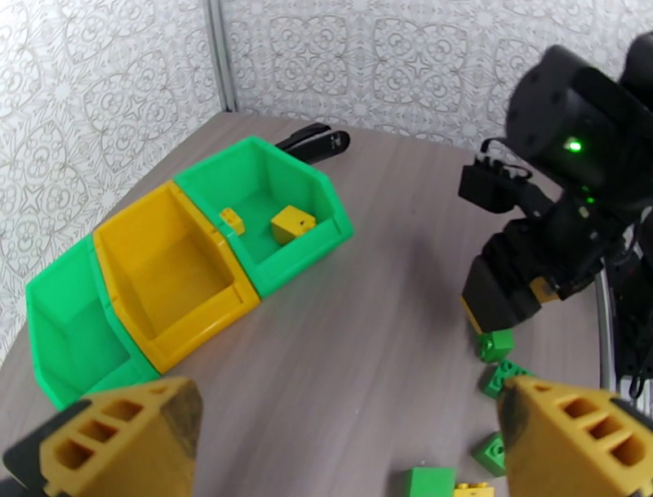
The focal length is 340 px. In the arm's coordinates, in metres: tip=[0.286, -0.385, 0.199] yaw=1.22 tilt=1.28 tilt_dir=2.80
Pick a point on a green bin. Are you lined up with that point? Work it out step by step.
Green bin: at (252, 178)
Going straight down, the gripper lands at: (352, 471)
Error right in the image ≈ -0.122 m
Error up in the image ≈ 0.337 m
Image right, in the arm's axes = (cos(yaw), sin(yaw)) = (cos(1.22), sin(1.22)) = (0.344, 0.939)
Image up, in the arm's axes = (-sin(yaw), cos(yaw)) = (-0.939, 0.344)
Move = error right * image right + error up * image up = -0.122 * (0.344, 0.939) + 0.337 * (-0.939, 0.344) = (-0.358, 0.001) m
Target = tip + move = (0.286, -0.385) + (-0.358, 0.001) = (-0.072, -0.384) m
Distance to move = sqrt((-0.358)^2 + 0.001^2) = 0.358 m
Lined up (within 0.02 m)? 0.358 >= 0.02, so no
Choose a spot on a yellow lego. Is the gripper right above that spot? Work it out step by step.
Yellow lego: at (290, 223)
Going straight down, the gripper lands at: (352, 471)
Error right in the image ≈ -0.059 m
Error up in the image ≈ 0.239 m
Image right, in the arm's axes = (cos(yaw), sin(yaw)) = (cos(1.22), sin(1.22)) = (0.344, 0.939)
Image up, in the arm's axes = (-sin(yaw), cos(yaw)) = (-0.939, 0.344)
Move = error right * image right + error up * image up = -0.059 * (0.344, 0.939) + 0.239 * (-0.939, 0.344) = (-0.245, 0.027) m
Target = tip + move = (0.286, -0.385) + (-0.245, 0.027) = (0.041, -0.358) m
Distance to move = sqrt((-0.245)^2 + 0.027^2) = 0.246 m
Lined up (within 0.02 m)? 0.246 >= 0.02, so no
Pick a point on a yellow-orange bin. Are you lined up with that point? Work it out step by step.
Yellow-orange bin: at (178, 284)
Going straight down, the gripper lands at: (352, 471)
Error right in the image ≈ -0.191 m
Error up in the image ≈ 0.186 m
Image right, in the arm's axes = (cos(yaw), sin(yaw)) = (cos(1.22), sin(1.22)) = (0.344, 0.939)
Image up, in the arm's axes = (-sin(yaw), cos(yaw)) = (-0.939, 0.344)
Move = error right * image right + error up * image up = -0.191 * (0.344, 0.939) + 0.186 * (-0.939, 0.344) = (-0.240, -0.115) m
Target = tip + move = (0.286, -0.385) + (-0.240, -0.115) = (0.046, -0.500) m
Distance to move = sqrt((-0.240)^2 + (-0.115)^2) = 0.266 m
Lined up (within 0.02 m)? 0.266 >= 0.02, so no
